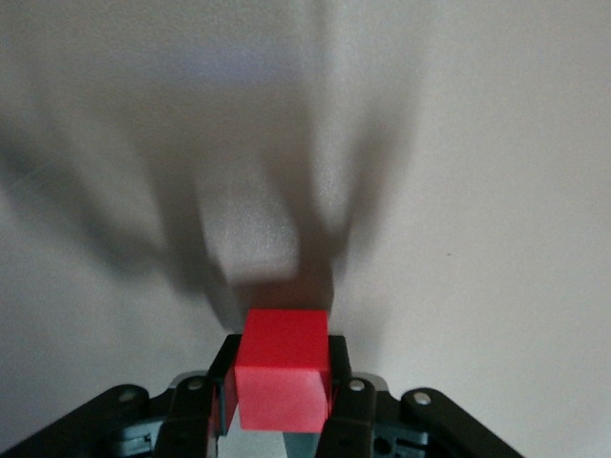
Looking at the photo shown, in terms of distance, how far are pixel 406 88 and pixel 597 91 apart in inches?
2.67

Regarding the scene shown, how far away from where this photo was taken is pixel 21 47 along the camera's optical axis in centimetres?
10.2

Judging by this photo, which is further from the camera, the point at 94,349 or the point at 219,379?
the point at 94,349

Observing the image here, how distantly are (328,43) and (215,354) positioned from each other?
0.143m

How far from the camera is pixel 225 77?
0.369 ft

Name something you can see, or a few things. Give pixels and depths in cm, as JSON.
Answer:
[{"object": "red cube", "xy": [284, 366], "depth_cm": 13.1}]

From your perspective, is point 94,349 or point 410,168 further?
point 94,349

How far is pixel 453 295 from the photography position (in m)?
0.173

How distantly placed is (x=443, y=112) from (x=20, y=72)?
0.427 ft

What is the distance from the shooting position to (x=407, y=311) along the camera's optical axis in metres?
0.175

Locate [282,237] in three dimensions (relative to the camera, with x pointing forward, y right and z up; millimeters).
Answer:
(146, -10, -2)

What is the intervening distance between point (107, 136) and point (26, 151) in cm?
2.6

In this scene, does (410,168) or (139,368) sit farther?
(139,368)

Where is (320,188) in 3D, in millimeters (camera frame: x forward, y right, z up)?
(136, 4, 16)

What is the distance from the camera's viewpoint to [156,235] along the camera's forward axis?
0.140 meters

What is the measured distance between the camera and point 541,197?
0.148 metres

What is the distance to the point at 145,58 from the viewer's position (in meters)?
0.108

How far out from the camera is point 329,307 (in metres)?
0.169
